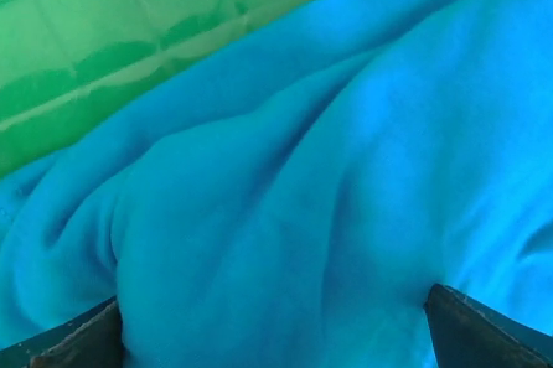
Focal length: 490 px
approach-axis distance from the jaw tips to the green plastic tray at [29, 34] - 51 mm
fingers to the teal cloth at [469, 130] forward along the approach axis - 25 mm
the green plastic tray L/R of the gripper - left
